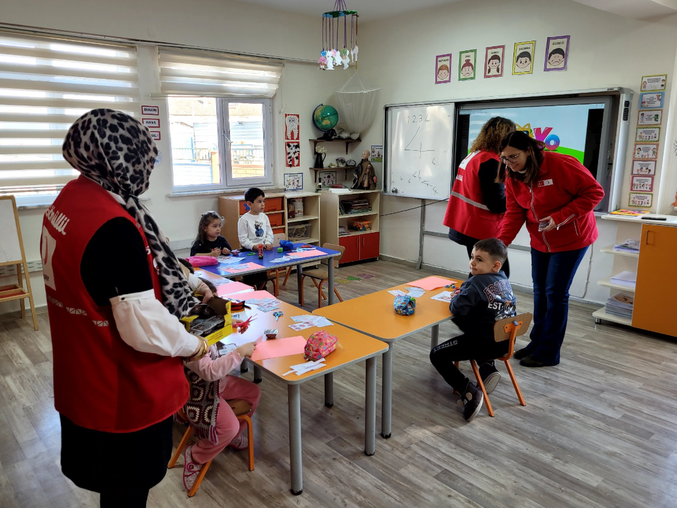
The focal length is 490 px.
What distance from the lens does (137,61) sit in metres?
4.93

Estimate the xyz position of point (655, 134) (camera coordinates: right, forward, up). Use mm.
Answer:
(2687, 4196, 1015)

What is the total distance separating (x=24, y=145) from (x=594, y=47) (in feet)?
17.2

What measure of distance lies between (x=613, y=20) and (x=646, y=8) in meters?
0.50

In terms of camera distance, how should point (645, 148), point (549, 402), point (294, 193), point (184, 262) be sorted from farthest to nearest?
point (294, 193)
point (645, 148)
point (549, 402)
point (184, 262)

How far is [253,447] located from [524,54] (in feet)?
14.8

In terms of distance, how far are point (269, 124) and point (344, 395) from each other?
157 inches

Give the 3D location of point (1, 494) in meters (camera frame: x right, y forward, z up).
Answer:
(-1.56, 2.29, -1.12)

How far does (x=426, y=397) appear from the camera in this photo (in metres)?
3.15

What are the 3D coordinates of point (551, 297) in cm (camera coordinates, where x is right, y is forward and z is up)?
(149, 346, -30)

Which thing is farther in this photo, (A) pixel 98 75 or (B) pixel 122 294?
(A) pixel 98 75

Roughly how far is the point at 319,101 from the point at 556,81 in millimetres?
2930

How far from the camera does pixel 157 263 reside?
1.37 meters

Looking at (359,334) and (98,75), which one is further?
(98,75)

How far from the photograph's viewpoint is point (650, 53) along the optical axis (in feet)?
13.6

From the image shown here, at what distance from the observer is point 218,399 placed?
210 cm

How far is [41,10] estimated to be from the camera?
14.1ft

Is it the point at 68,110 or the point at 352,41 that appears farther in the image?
the point at 352,41

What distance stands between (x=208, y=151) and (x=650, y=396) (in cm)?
483

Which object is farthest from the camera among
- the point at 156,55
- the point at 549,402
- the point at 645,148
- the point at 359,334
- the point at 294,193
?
the point at 294,193

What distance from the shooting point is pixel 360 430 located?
279 cm

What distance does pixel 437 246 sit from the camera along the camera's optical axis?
6.11 metres

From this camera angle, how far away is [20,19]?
4223 mm
